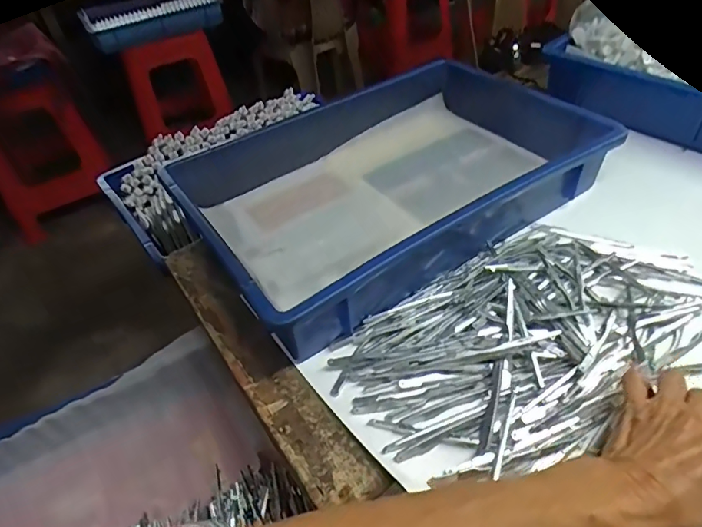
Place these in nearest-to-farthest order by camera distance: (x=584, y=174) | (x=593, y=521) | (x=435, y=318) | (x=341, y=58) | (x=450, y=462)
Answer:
(x=593, y=521)
(x=450, y=462)
(x=435, y=318)
(x=584, y=174)
(x=341, y=58)

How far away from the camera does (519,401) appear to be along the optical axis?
1.180 feet

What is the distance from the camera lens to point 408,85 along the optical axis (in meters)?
0.67

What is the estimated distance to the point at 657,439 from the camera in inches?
11.13

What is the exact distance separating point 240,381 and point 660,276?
39.7 centimetres

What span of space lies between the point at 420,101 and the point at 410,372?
0.45 meters

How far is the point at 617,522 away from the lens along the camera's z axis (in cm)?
24.8

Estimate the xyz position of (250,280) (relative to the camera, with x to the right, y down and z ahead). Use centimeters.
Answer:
(-8.1, 1.4, 38.1)

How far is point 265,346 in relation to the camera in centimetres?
42.2

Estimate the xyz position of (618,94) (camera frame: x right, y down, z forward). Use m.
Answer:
(0.350, -0.220, 0.623)

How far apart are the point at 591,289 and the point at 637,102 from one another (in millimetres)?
322

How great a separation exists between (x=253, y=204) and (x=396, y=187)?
0.570 feet

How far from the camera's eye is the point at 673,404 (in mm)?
299

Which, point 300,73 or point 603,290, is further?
point 300,73

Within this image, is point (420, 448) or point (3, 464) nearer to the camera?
point (420, 448)

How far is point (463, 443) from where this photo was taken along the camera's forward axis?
34.4cm

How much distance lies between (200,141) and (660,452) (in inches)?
29.07

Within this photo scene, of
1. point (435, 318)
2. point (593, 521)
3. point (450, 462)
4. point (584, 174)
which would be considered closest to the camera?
point (593, 521)

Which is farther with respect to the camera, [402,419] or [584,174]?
[584,174]

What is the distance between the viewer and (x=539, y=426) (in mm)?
345

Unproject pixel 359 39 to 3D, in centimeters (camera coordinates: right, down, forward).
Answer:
(3.8, -96.4, 205.2)

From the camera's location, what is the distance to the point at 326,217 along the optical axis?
0.54 metres

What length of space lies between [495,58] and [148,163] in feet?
3.59
